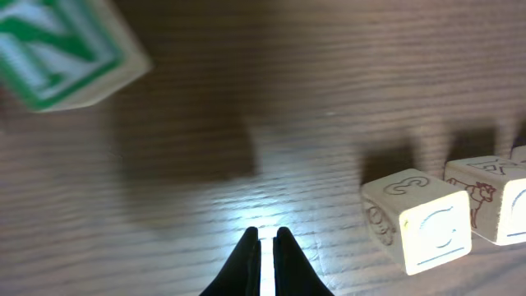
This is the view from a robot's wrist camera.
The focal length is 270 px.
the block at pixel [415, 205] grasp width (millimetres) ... 44
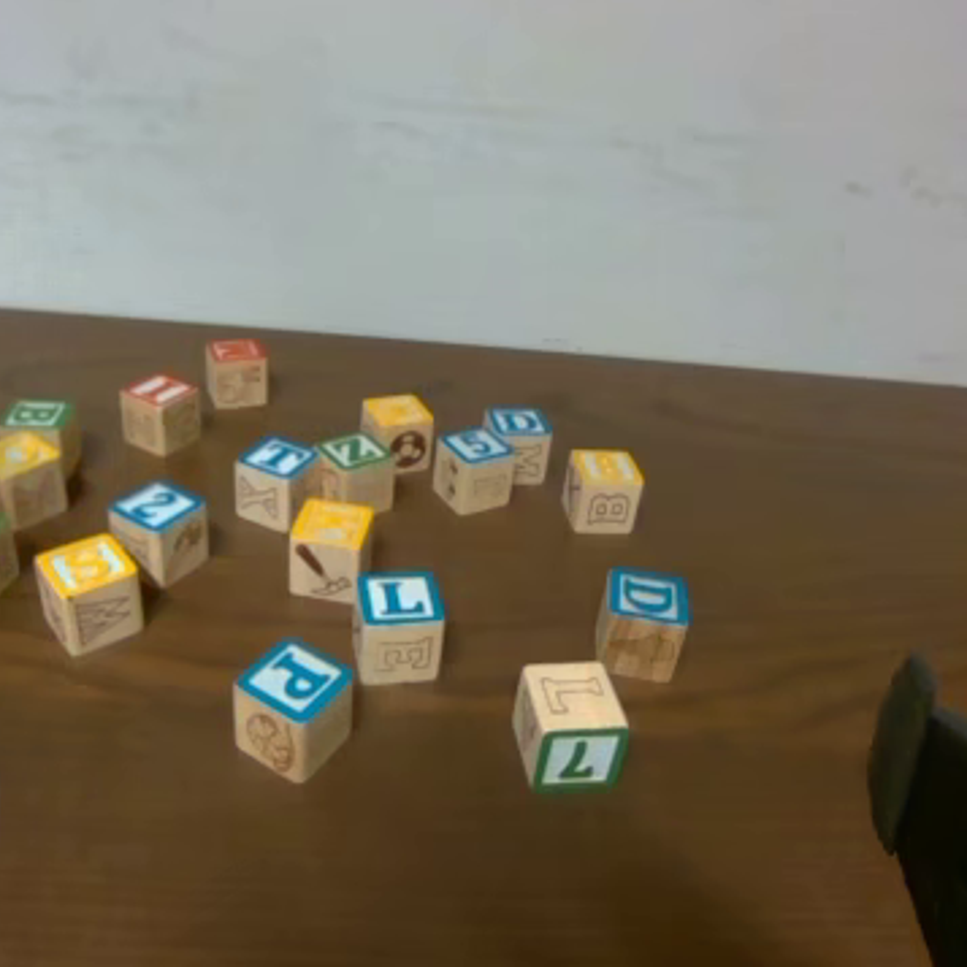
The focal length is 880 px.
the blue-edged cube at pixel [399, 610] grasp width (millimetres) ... 33
